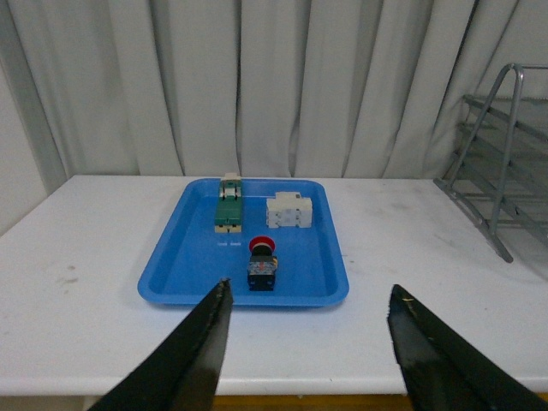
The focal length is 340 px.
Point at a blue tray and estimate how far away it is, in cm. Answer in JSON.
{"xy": [180, 282], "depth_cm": 48.1}
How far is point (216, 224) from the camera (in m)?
0.584
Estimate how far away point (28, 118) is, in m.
0.646
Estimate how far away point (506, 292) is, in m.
0.468
